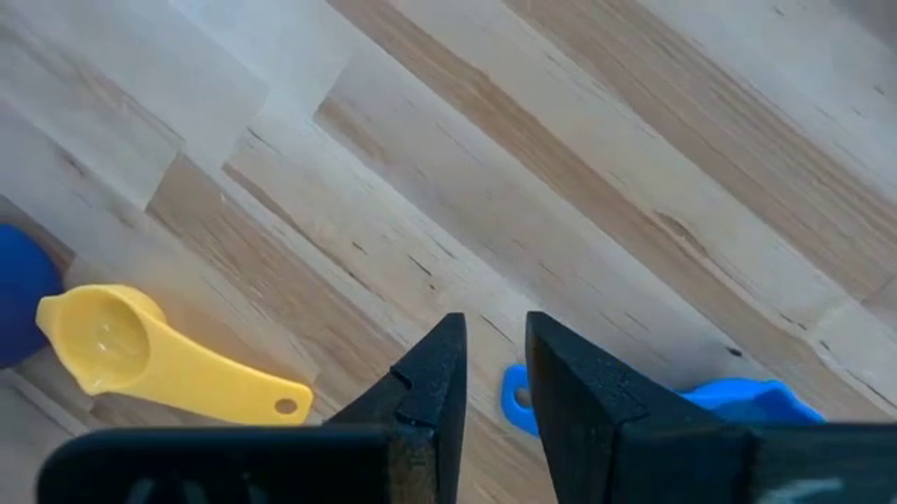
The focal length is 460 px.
- Is 0.34 metres more than the distance from the fingertips to the small yellow plastic measuring cup at pixel (126, 356)?
(1) No (2) Yes
- (2) Yes
